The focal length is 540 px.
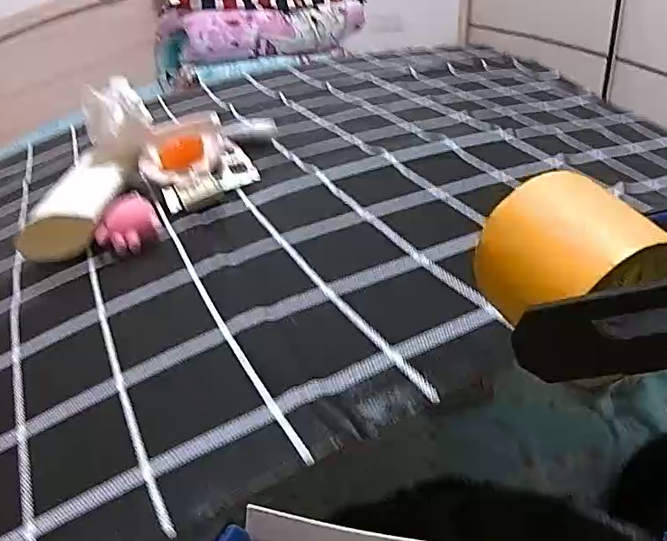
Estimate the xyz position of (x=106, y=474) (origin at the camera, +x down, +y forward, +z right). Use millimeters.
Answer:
(61, 154, -77)

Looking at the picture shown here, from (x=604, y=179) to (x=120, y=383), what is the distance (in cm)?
29.5

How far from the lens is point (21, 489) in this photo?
15.2 centimetres

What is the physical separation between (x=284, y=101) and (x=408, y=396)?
359 mm

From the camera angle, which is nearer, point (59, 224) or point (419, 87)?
point (59, 224)

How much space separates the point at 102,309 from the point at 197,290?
0.155 ft

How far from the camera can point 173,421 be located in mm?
170

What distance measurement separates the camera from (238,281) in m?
0.236

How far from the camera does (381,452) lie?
0.157 metres

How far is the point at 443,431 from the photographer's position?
16.2cm

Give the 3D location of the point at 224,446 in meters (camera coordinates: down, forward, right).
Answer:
(0.053, 0.160, -0.036)

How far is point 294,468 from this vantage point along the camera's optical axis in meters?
0.150

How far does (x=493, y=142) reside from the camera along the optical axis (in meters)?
0.358

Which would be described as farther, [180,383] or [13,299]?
[13,299]

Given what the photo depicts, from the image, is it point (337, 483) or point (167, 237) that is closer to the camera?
point (337, 483)

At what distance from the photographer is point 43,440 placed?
0.169 meters

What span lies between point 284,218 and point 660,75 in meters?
1.826
